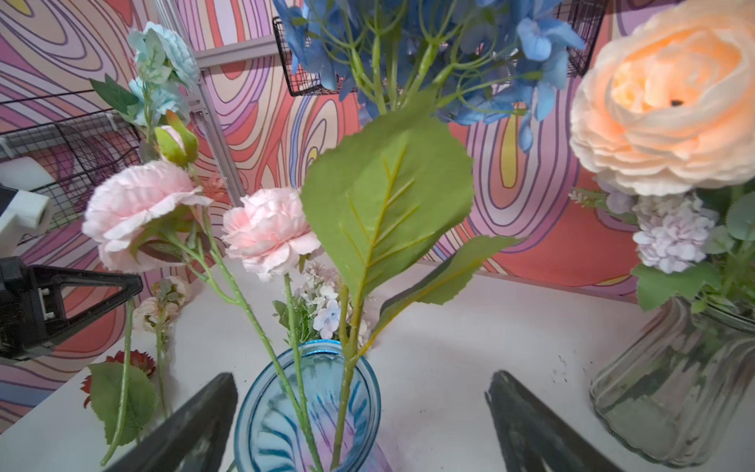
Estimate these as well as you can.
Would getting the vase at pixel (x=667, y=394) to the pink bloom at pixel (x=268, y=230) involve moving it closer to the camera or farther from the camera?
closer
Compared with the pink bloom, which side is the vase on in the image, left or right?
right
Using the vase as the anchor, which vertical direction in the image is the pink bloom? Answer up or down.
up
